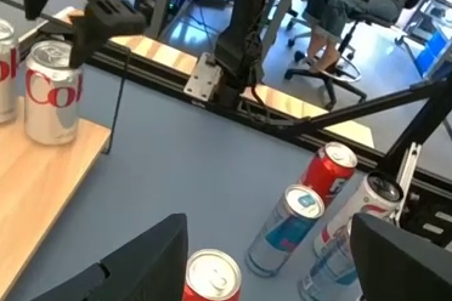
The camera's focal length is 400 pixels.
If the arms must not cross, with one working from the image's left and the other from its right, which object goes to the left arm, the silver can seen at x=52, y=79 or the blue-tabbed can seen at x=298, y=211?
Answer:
the silver can
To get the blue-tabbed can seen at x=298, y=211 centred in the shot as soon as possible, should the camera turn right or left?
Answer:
right
